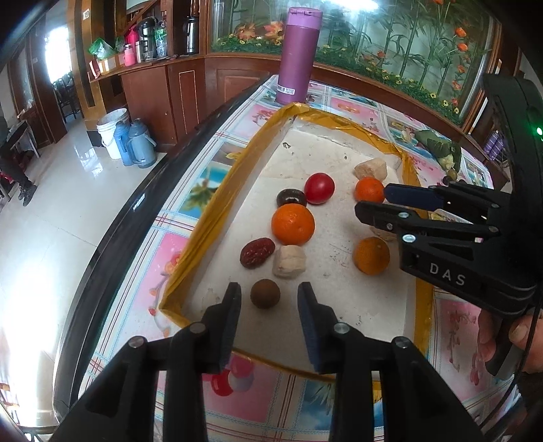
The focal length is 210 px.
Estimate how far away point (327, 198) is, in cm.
20.0
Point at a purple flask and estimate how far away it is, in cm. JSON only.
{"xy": [296, 56], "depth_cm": 27.4}
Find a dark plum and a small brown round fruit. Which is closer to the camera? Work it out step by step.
Dark plum: pixel (291, 197), depth ≈ 18.5 cm
Small brown round fruit: pixel (265, 293), depth ≈ 13.9 cm
Comparison: 13.9 < 18.5
Closer to the camera: small brown round fruit
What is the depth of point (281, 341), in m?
0.136
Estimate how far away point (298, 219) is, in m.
0.161
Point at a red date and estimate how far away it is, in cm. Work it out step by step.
Pixel: (257, 252)
Opposite edges: (242, 266), (270, 238)
Size in pixels = sqrt((270 - 242)^2 + (266 - 238)^2) = 40 px
Real size ≈ 3.0 cm
Depth = focal length * real size / size in pixels = 210 * 3.0 / 40 = 15.8 cm
